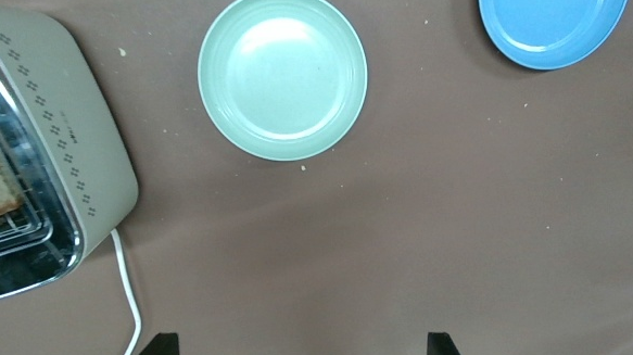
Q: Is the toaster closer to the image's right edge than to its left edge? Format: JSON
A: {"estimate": "no"}
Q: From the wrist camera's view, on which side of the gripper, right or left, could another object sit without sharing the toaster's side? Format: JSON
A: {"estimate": "right"}
